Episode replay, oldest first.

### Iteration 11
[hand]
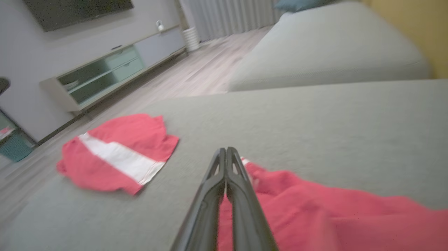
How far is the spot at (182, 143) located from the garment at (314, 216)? Going straight from the spot at (182, 143) to the garment at (314, 216) covers 22 cm.
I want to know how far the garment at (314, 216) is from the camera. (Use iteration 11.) The garment at (314, 216) sits 13 cm from the camera.

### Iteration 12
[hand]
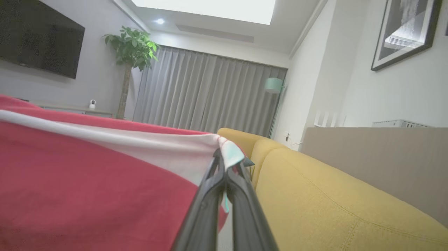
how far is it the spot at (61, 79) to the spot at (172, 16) The distance separating the spot at (61, 79) and the spot at (172, 16) is roughly 202 cm.

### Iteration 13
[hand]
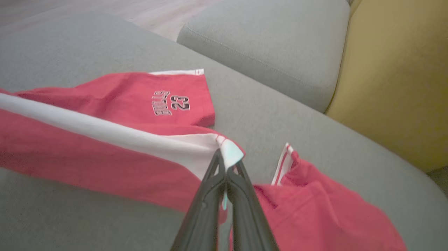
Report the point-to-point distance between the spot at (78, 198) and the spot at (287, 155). Between the spot at (78, 198) and the spot at (287, 155), the distance is 30 cm.
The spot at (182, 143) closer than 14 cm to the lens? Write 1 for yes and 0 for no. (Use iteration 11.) 0
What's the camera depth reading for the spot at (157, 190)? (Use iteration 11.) The spot at (157, 190) is at a depth of 23 cm.
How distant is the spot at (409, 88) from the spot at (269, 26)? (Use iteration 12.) Measured point to point, the spot at (269, 26) and the spot at (409, 88) are 233 cm apart.
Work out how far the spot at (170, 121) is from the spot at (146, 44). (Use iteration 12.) The actual distance between the spot at (170, 121) and the spot at (146, 44) is close to 151 cm.
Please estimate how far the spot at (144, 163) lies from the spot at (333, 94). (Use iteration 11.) distance from the spot at (144, 163) to the spot at (333, 94) is roughly 33 cm
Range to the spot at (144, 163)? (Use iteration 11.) The spot at (144, 163) appears at a camera distance of 28 cm.
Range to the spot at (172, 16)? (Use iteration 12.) In camera coordinates, the spot at (172, 16) has a depth of 298 cm.
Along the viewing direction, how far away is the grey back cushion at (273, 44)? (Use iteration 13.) Along the camera's viewing axis, the grey back cushion at (273, 44) is 54 cm out.
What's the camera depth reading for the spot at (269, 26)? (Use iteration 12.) The estimated depth of the spot at (269, 26) from the camera is 264 cm.
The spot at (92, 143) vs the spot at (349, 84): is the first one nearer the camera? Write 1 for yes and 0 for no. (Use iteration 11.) 0
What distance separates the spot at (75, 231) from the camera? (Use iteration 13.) Looking through the camera, the spot at (75, 231) is about 20 cm away.
